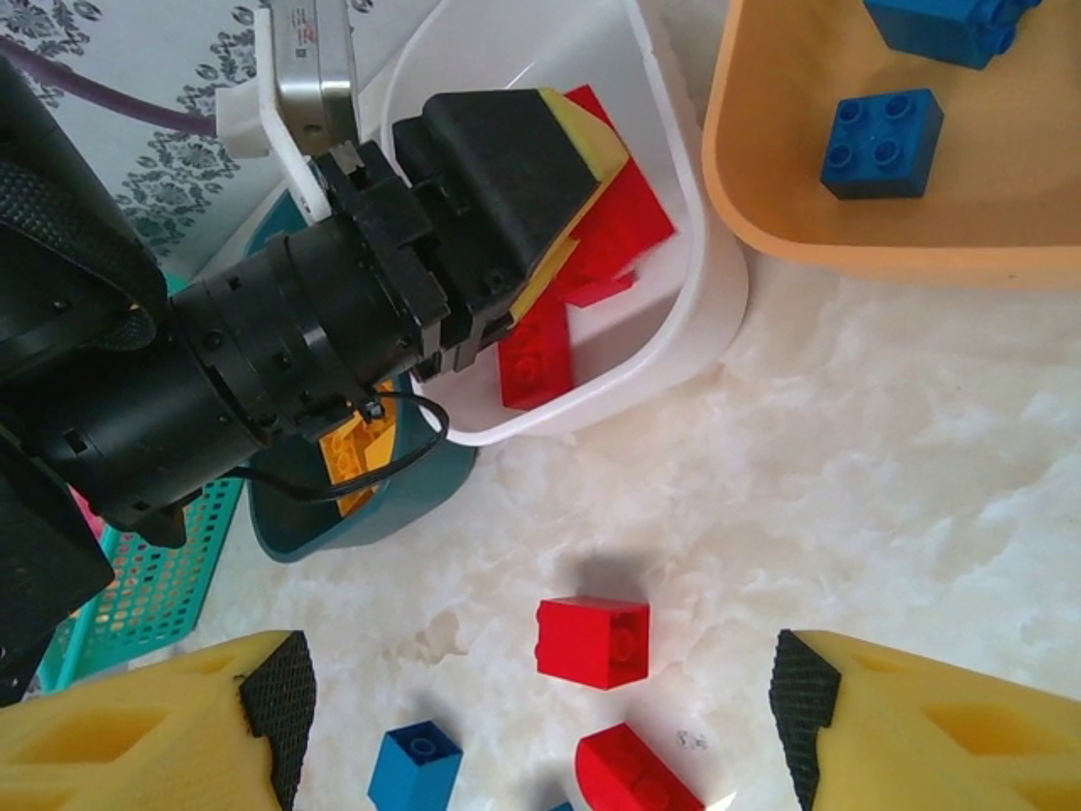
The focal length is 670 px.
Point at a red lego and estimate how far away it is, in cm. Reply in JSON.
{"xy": [592, 641], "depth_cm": 27.7}
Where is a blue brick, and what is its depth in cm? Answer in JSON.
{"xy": [884, 139], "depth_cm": 23.0}
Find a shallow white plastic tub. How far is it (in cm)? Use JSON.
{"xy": [494, 51], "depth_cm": 37.6}
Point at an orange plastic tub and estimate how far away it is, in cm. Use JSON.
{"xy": [997, 220], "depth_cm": 22.3}
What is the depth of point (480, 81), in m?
0.39
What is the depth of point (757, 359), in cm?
27.8
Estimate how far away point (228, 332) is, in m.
0.19
